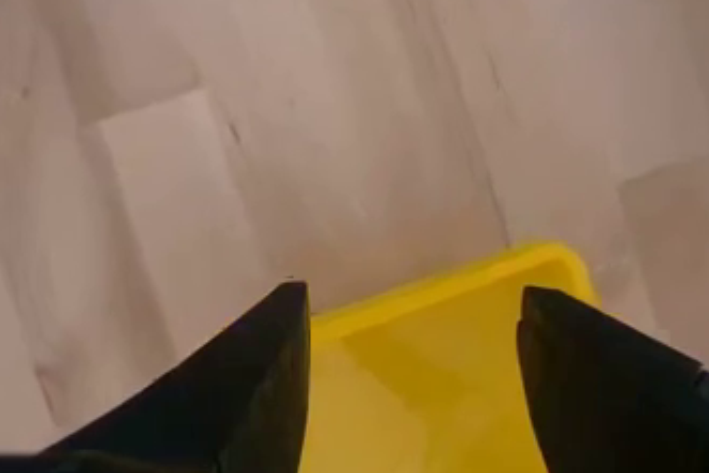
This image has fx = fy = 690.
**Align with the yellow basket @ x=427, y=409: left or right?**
right

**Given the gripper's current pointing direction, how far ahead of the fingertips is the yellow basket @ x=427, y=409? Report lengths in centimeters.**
about 12.2 cm

